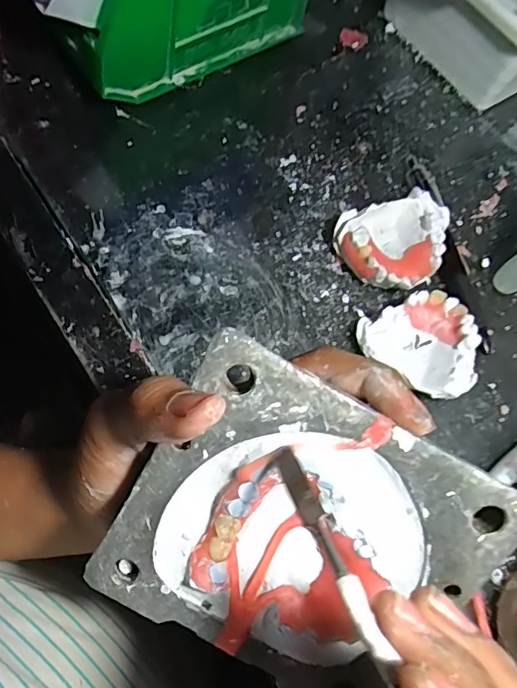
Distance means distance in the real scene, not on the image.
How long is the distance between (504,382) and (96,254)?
0.26m

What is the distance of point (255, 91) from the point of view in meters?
0.41

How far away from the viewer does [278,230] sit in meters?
0.36

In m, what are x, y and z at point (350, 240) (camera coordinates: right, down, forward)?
(0.049, -0.056, 0.339)

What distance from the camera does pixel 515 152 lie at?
0.43m

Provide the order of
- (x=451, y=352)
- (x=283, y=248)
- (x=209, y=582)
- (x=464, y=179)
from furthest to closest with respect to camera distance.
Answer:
(x=464, y=179) > (x=283, y=248) > (x=451, y=352) > (x=209, y=582)

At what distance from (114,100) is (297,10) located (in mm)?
150

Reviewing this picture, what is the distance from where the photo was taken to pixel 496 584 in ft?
0.92

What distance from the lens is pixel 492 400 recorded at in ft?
1.09

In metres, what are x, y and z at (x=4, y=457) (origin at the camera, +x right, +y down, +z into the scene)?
(-0.137, 0.061, 0.247)

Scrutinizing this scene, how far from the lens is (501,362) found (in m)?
0.35

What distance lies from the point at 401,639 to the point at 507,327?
274 millimetres

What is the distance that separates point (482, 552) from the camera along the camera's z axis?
0.615 feet

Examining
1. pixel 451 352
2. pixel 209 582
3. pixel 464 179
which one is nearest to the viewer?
pixel 209 582

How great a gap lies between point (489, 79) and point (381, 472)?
1.092 feet

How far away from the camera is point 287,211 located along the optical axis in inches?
14.42

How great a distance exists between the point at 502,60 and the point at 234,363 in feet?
1.09

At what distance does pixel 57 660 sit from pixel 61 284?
0.22 m

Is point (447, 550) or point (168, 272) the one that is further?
point (168, 272)

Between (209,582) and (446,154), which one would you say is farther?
(446,154)

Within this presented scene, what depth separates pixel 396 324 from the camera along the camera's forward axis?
32.8 cm

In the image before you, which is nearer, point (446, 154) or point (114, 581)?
point (114, 581)

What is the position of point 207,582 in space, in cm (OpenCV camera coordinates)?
(-2.0, 9.3, 18.1)
